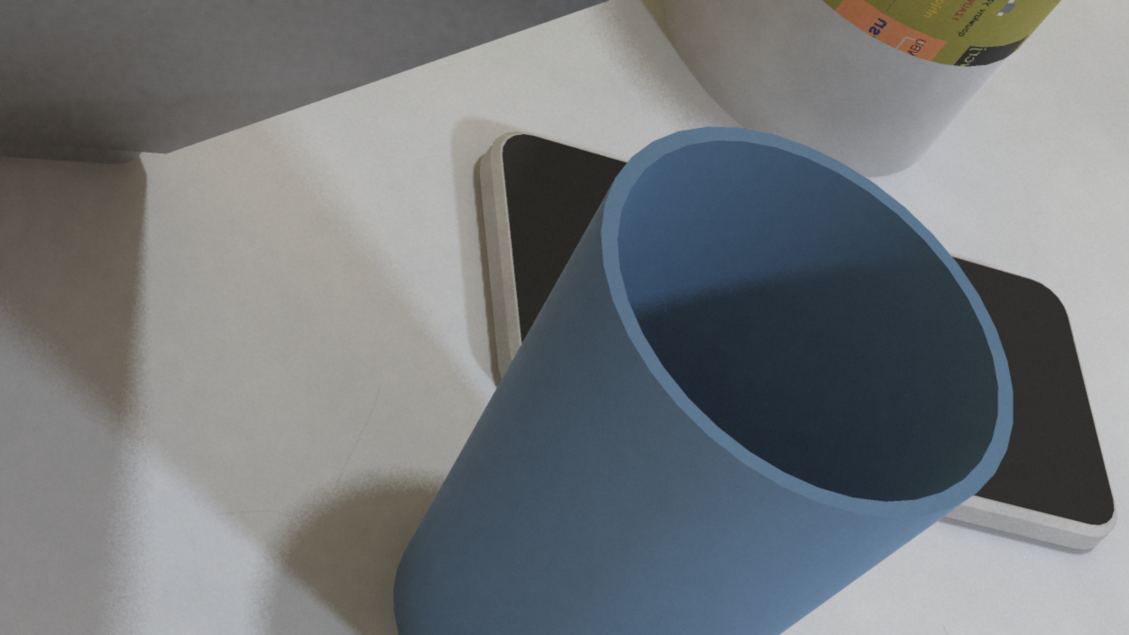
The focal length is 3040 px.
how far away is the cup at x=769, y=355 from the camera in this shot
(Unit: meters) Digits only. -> 0.546
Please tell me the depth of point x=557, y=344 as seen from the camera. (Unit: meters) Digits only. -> 0.494
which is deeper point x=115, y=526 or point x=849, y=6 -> point x=849, y=6
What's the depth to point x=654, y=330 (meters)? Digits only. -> 0.546
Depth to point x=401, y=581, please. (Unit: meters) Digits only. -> 0.551
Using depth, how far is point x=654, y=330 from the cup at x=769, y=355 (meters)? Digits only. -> 0.021
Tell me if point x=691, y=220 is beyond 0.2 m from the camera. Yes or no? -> yes
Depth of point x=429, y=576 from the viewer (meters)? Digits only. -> 0.538
